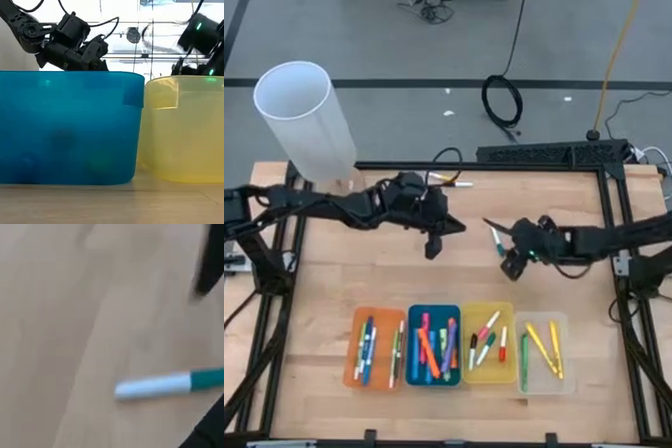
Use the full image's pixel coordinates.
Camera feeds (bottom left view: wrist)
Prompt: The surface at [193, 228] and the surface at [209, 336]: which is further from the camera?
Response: the surface at [193, 228]

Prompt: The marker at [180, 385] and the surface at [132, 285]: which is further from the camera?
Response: the surface at [132, 285]

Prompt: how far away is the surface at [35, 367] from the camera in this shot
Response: approximately 0.297 metres

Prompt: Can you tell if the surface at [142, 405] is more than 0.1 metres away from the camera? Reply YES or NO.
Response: YES

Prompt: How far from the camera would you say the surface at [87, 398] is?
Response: approximately 0.275 metres

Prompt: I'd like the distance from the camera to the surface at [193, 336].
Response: approximately 0.303 metres

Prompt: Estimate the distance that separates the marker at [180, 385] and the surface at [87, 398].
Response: approximately 0.063 metres

